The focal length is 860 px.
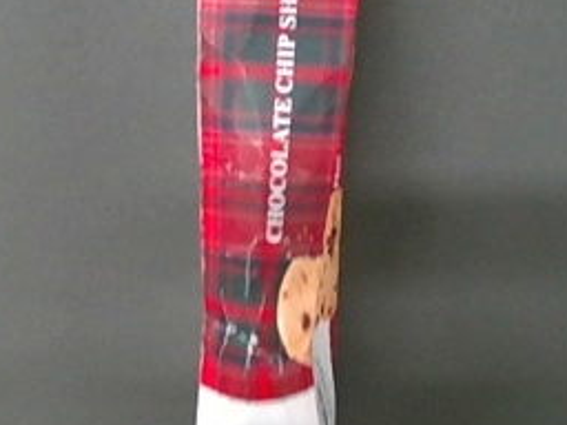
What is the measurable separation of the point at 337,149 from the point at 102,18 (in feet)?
0.38

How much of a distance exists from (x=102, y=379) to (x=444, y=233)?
0.14 meters

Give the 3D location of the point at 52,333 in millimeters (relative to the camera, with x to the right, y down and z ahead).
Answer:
(-87, 45, 317)

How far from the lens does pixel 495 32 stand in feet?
0.97

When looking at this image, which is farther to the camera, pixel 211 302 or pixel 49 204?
pixel 49 204

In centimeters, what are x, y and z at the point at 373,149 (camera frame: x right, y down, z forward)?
(3.1, -2.2, 30.4)

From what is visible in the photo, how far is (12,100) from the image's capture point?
0.988ft

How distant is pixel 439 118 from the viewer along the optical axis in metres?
0.30

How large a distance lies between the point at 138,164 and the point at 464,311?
0.13 meters

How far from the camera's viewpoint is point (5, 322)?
1.038 ft

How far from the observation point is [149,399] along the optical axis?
12.67 inches

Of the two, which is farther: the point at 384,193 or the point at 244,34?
the point at 384,193

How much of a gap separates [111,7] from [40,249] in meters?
0.09

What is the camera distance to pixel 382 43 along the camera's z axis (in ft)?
0.98

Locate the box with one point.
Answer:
(277, 133)

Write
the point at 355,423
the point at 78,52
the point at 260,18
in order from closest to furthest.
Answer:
the point at 260,18
the point at 78,52
the point at 355,423

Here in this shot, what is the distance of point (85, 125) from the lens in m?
0.30

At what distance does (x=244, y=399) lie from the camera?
229 millimetres
